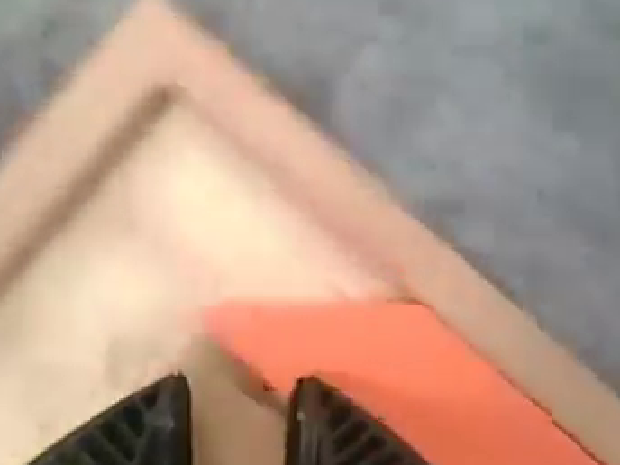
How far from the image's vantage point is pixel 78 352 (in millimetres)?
127

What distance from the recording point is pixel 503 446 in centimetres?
12.8

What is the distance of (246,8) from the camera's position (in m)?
0.134

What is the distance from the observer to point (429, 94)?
0.450ft

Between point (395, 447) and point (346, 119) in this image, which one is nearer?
point (395, 447)

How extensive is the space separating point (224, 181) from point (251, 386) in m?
0.033

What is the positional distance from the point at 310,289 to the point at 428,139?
3.2 cm

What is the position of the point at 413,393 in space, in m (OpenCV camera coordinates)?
(0.016, 0.025, 0.127)

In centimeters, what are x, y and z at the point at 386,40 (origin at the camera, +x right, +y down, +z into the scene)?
(1.2, -3.1, 13.7)

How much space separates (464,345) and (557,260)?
0.078ft

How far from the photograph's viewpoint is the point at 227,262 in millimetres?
130

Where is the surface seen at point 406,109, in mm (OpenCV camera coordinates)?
(16, -20, 137)

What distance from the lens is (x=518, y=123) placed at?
0.139 m

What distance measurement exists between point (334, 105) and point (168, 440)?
0.198ft

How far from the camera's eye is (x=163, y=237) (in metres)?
0.128

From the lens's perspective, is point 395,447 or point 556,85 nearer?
point 395,447

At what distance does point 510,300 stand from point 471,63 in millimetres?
40

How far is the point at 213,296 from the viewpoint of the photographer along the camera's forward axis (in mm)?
129

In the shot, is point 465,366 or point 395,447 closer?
point 395,447

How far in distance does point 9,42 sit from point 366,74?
5.8 cm

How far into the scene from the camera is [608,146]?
5.53 inches
